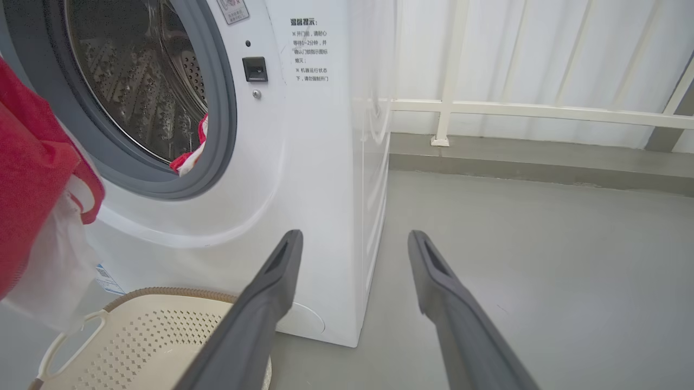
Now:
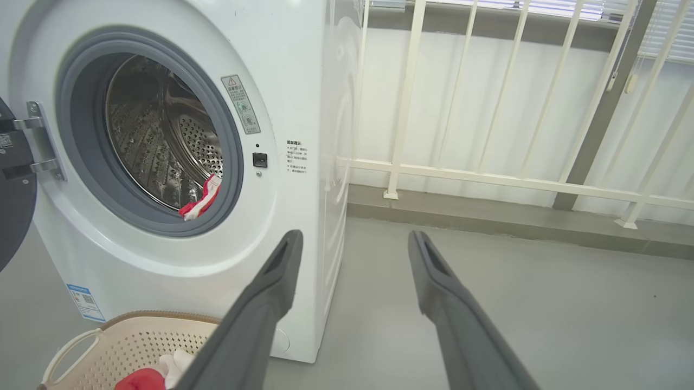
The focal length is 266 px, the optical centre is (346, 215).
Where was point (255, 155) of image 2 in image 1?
[246, 61]
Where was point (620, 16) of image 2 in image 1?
out of view
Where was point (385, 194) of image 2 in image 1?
[433, 140]
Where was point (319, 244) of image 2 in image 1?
[355, 201]
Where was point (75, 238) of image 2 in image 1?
hidden
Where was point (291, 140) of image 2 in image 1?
[298, 18]
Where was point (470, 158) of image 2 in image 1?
[544, 88]
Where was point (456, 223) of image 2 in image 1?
[523, 172]
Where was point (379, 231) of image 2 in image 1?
[427, 185]
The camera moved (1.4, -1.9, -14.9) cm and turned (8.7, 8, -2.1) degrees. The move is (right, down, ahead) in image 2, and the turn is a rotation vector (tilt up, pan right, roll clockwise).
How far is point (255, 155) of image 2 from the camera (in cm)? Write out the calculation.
In image 1: (246, 61)
Lens distortion: small
Corrected for the turn = (246, 61) rotated by (-8.7, -8, 2.1) degrees = (216, 99)
Disparity in y = 99 - 155 = -56 px
Pixels from centre = 99 - 215 = -116 px
Depth = (focal length * move down - pixels from centre * move ahead) / disparity = (266 * (-1.9) - (-116) * (-14.9)) / (-56) = (-505.4 - 1728.4) / (-56) = -2233.8 / (-56) = 39.9 cm
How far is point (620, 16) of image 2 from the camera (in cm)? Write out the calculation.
In image 1: out of view, so can't triangulate
Estimated depth ~ 97.2 cm
